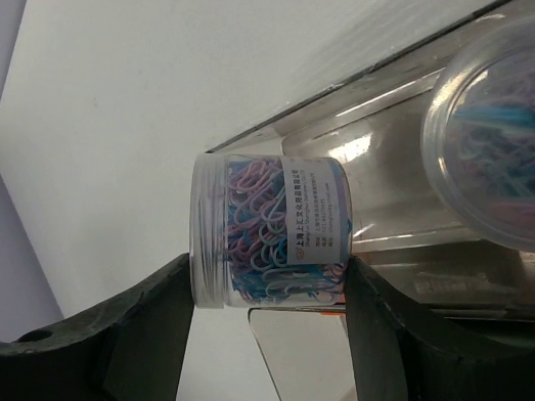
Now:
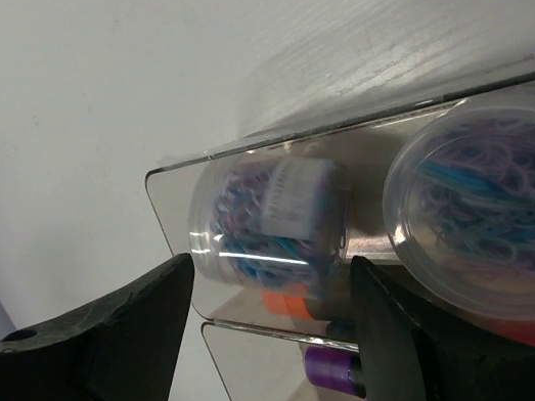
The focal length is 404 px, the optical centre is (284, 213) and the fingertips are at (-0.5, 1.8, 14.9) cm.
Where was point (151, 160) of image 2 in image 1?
[201, 138]
